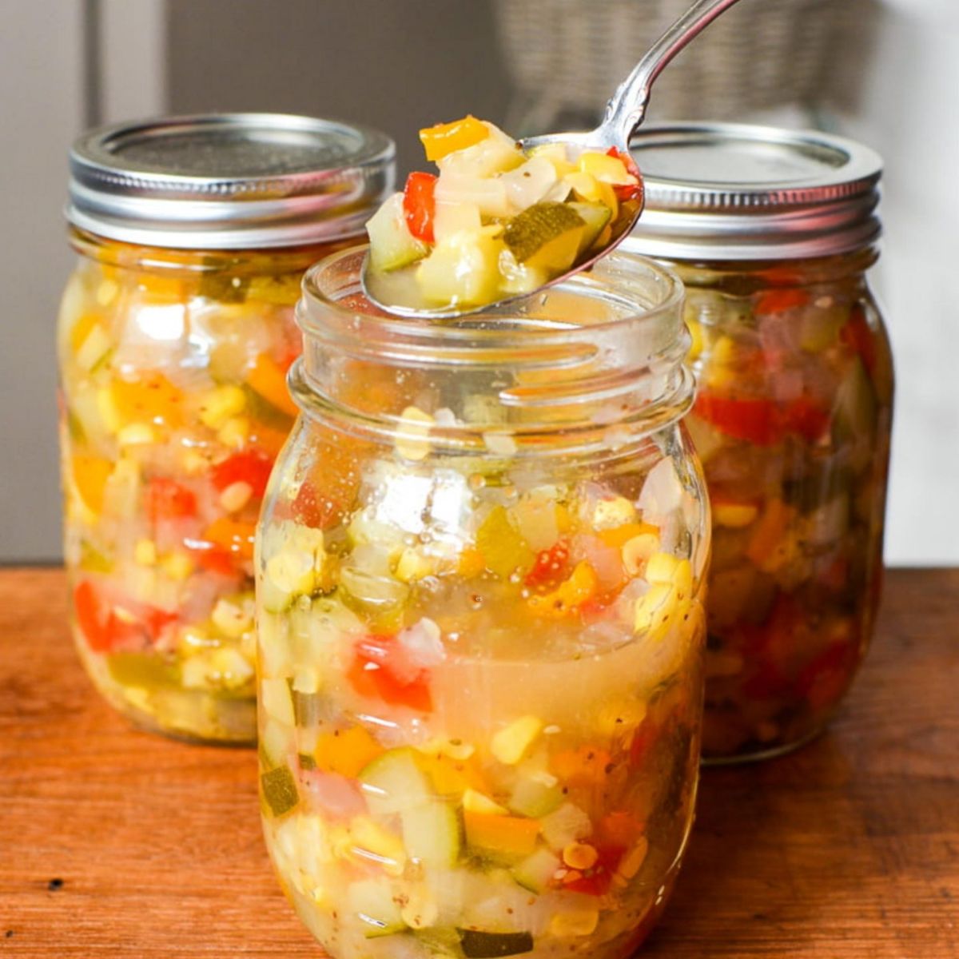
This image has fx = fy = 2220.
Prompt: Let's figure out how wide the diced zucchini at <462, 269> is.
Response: 0.5 inches

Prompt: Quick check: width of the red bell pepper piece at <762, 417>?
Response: 0.4 inches

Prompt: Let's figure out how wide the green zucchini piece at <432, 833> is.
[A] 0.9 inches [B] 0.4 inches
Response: B

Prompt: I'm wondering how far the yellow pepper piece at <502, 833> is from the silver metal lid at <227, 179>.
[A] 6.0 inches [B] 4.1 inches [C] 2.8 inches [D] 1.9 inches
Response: A

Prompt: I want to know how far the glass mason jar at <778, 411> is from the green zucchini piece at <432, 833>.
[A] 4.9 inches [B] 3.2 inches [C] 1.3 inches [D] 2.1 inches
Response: A

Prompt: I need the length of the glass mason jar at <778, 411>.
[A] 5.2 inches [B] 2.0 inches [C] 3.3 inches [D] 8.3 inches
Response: A

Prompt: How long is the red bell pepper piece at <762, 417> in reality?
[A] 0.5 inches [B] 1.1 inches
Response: B

